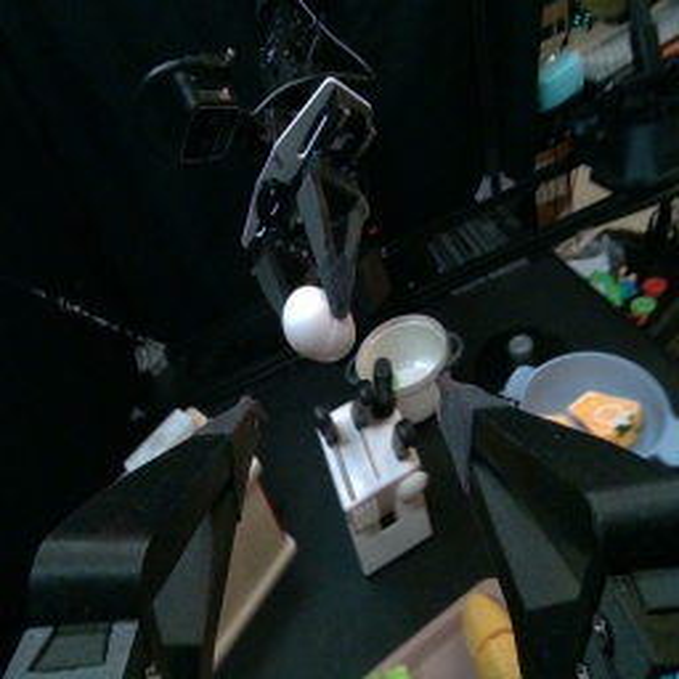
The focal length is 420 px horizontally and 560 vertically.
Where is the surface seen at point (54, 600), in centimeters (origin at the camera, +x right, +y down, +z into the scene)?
(-4.7, 3.2, 6.8)

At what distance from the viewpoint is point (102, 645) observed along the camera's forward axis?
6.7 cm

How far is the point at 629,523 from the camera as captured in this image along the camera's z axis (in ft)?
0.233

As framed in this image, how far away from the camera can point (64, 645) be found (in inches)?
2.64

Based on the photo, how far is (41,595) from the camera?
0.068m

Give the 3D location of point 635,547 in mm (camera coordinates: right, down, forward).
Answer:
(50, 26, 70)

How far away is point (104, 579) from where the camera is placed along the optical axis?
0.068 meters

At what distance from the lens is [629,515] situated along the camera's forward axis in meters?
0.072

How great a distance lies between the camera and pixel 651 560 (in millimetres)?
71

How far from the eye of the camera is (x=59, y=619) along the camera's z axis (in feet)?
0.222

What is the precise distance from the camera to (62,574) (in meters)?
0.069
